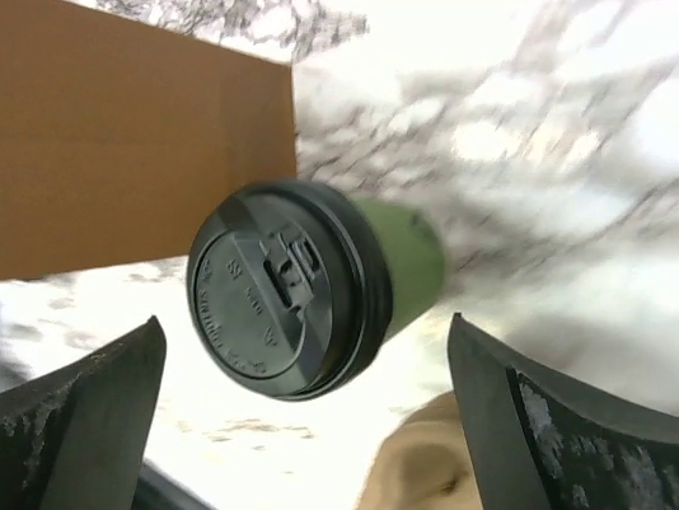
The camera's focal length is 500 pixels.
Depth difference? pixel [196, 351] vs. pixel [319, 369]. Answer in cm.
around 23.1 cm
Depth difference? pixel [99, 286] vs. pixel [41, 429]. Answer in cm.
around 39.9 cm
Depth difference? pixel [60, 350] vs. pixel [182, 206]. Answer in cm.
around 29.6 cm
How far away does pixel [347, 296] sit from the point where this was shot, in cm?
around 17.2 cm
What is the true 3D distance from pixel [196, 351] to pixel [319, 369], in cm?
around 26.0 cm
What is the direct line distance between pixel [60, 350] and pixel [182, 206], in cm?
around 40.0 cm
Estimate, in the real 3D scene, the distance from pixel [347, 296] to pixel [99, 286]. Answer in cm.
around 39.1 cm
